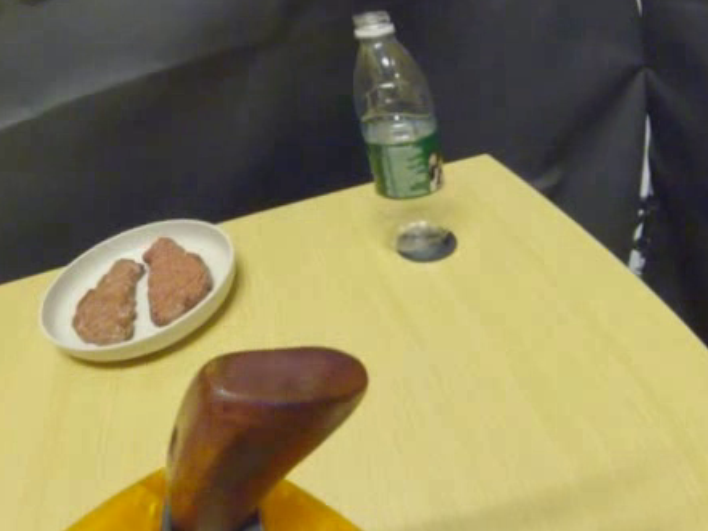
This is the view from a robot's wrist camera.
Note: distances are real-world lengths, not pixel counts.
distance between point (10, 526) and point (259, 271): 31.3 cm
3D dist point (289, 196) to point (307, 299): 29.3 cm
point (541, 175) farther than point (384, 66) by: 39.3 cm
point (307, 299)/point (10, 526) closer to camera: Point (10, 526)
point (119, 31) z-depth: 50.3 cm
